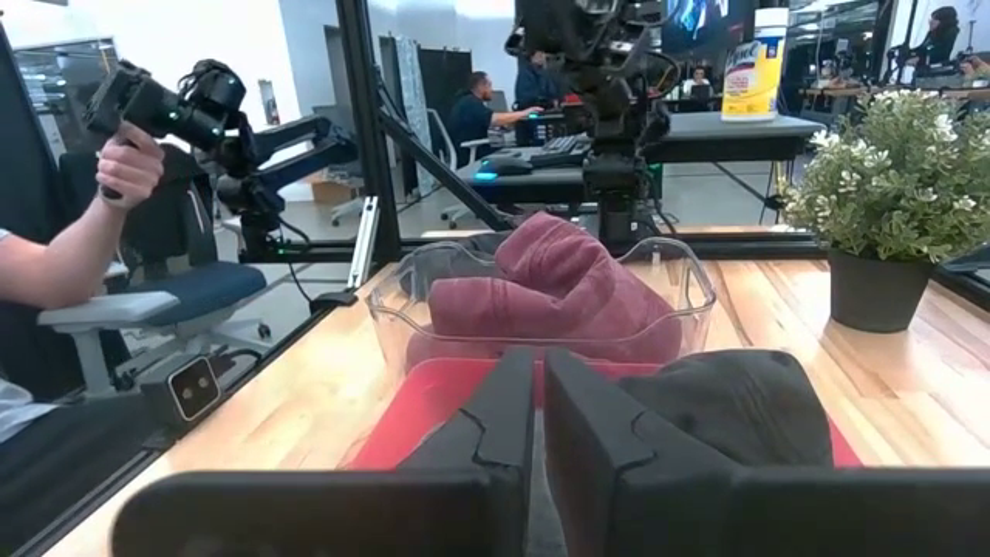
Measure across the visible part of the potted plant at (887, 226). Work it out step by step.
Physical size ~ 22.1 cm
Endpoints: (887, 93), (887, 331)
Size in the image = 331 - 93 = 238 px
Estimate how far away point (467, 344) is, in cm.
37.3
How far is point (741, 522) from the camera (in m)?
0.040
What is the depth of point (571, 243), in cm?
41.2
